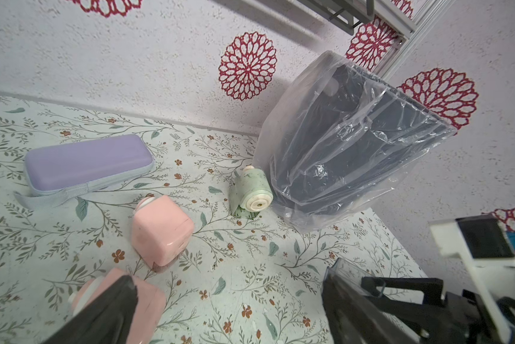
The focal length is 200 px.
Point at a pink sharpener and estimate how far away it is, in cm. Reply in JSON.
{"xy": [162, 226], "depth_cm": 24.1}
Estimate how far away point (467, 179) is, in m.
0.499
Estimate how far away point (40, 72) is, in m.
0.408
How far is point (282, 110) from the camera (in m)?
0.390
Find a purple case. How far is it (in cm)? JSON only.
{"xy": [73, 169], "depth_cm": 28.2}
